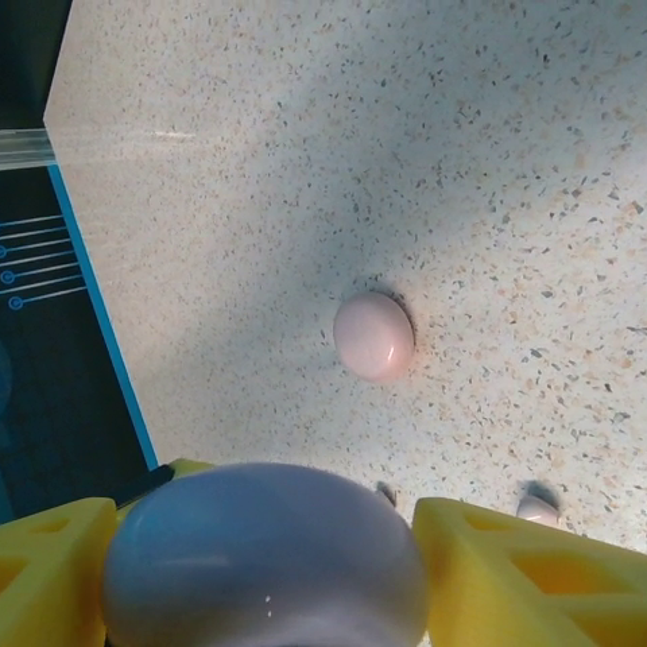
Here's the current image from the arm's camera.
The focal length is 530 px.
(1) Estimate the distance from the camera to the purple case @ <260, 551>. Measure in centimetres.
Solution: 7.0
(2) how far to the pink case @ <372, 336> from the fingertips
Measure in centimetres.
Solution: 19.2
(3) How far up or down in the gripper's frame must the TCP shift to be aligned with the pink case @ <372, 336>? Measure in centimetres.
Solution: down 5.2
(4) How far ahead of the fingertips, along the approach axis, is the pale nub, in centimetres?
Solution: 10.5
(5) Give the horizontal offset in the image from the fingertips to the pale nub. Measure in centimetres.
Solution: right 12.3
